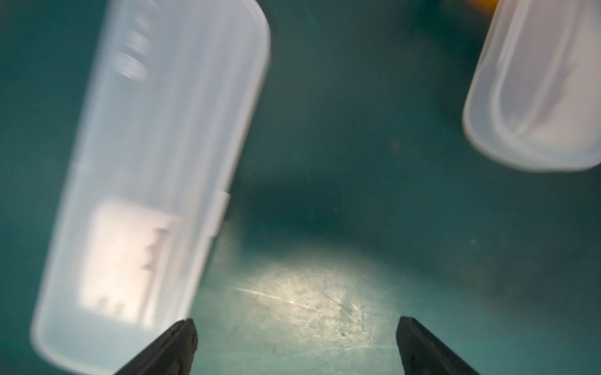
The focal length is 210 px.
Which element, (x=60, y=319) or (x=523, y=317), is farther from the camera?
(x=523, y=317)

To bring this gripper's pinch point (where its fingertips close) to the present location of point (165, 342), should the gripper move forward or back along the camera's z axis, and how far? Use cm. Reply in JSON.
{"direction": "back", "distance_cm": 2.0}

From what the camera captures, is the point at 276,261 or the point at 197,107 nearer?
the point at 197,107

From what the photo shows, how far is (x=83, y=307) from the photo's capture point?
0.120 metres

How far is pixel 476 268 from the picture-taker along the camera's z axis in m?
0.152

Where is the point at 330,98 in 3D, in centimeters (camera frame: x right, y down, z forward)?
(2.0, -5.7, 12.9)

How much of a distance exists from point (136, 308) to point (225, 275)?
0.167 feet

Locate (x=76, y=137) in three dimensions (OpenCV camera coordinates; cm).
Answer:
(-12.8, -3.3, 12.1)

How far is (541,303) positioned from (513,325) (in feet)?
0.086

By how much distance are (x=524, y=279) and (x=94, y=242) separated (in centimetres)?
28.8

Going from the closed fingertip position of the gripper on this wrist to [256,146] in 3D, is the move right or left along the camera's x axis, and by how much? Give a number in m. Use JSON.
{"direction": "left", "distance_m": 0.026}

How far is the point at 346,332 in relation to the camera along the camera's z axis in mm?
150

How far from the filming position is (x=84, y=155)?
0.374 feet

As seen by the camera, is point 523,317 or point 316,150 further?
point 523,317

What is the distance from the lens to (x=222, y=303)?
0.455 feet

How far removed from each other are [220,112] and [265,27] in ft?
0.174

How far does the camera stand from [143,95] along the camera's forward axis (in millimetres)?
113

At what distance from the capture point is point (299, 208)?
13.5 cm

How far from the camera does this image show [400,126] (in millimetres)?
134

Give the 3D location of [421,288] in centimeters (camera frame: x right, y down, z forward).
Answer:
(8.8, 6.1, 15.0)

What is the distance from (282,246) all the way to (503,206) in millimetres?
156

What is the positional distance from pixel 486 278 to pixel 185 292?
20.7 cm

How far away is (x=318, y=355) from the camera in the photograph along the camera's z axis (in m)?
0.150

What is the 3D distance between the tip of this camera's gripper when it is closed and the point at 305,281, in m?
0.047

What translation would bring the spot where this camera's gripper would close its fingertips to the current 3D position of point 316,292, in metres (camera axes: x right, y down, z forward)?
(0.013, 0.010, 0.048)
